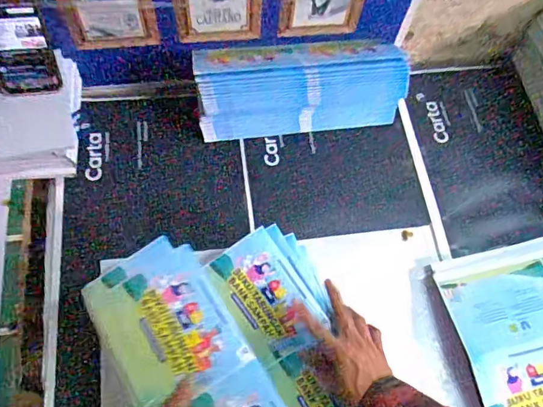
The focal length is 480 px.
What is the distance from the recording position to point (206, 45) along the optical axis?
0.732m

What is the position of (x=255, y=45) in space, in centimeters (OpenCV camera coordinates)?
(-2.4, -24.6, 73.9)

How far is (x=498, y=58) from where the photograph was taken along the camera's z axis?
32.59 inches

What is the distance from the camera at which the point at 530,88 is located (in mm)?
800

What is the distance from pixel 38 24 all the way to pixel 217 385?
49.8 cm

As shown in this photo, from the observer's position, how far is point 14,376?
0.583 m

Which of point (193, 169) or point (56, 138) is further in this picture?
point (193, 169)

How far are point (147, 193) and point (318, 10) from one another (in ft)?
1.250

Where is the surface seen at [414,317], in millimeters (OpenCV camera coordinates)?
(202, 161, 672)

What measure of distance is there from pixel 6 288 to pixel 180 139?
1.076 ft

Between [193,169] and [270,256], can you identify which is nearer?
[270,256]

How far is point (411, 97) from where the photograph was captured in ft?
2.694

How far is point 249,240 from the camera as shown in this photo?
1.997 feet

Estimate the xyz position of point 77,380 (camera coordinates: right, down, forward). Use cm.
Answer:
(-25.3, 23.1, 62.2)

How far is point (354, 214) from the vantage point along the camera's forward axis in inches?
29.53

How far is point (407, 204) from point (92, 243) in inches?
18.92

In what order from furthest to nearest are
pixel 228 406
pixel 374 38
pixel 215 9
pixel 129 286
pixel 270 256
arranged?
pixel 374 38, pixel 215 9, pixel 270 256, pixel 129 286, pixel 228 406

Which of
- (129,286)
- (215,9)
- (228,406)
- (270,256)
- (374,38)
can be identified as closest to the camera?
(228,406)

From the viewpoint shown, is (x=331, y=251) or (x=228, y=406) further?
(x=331, y=251)

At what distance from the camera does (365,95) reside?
2.471 feet

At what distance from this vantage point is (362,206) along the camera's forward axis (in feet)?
2.471

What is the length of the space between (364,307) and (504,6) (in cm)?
52.9

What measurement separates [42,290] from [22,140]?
0.700 ft
